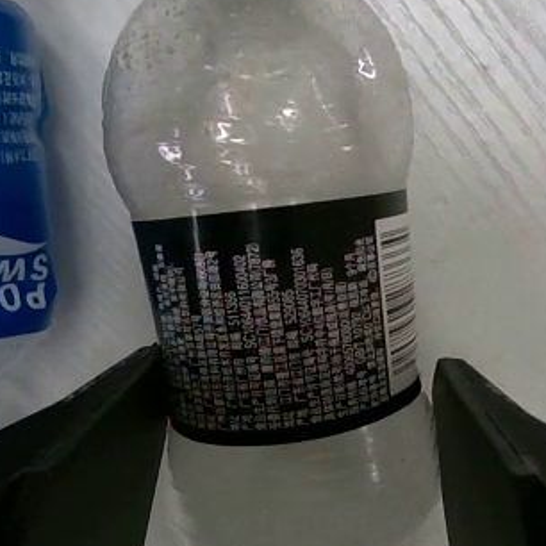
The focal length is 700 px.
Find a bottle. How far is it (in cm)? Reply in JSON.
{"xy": [261, 118], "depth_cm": 11.6}
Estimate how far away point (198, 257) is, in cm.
11.8
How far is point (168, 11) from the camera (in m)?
0.120
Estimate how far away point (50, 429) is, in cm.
9.9
